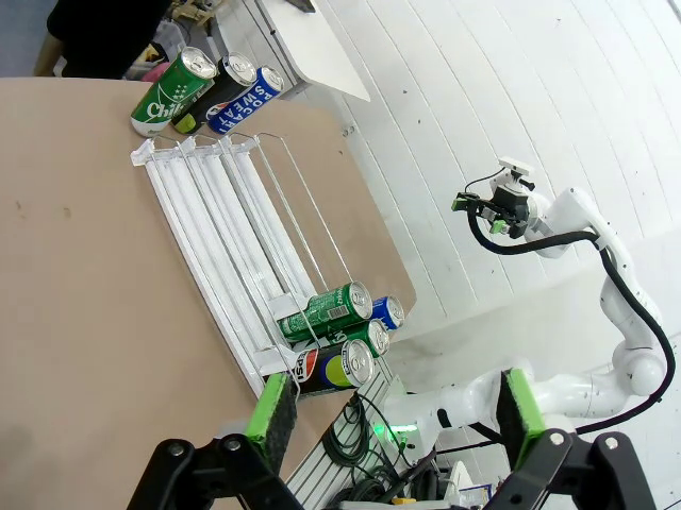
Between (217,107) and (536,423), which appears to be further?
(217,107)

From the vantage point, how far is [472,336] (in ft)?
6.13

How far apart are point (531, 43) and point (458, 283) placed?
48.38 inches

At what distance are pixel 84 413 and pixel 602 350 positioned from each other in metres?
2.01

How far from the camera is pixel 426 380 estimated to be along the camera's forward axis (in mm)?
2052

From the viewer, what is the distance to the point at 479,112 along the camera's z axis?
160.5 cm

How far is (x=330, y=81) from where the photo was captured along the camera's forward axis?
1152mm

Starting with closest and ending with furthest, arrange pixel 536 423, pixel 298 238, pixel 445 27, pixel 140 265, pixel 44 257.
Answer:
pixel 536 423
pixel 44 257
pixel 140 265
pixel 298 238
pixel 445 27

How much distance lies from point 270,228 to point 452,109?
4.550 ft

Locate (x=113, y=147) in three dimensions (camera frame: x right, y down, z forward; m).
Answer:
(-0.279, -0.139, 0.406)

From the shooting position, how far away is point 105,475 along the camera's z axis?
0.27 meters

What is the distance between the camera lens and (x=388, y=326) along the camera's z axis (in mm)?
545

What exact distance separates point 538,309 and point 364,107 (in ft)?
4.35

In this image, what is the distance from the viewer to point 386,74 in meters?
1.75

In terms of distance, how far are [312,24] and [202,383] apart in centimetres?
131.6

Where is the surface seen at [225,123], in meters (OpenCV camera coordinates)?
(-0.183, -0.217, 0.575)

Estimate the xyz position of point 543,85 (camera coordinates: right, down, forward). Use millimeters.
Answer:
(918, -783, 1446)

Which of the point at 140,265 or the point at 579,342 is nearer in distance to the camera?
the point at 140,265

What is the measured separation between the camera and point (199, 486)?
3.54 inches

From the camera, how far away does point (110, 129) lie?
1.338ft

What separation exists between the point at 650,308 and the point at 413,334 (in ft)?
4.97

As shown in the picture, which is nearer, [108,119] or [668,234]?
[108,119]

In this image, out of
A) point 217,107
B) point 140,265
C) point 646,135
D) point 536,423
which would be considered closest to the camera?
point 536,423
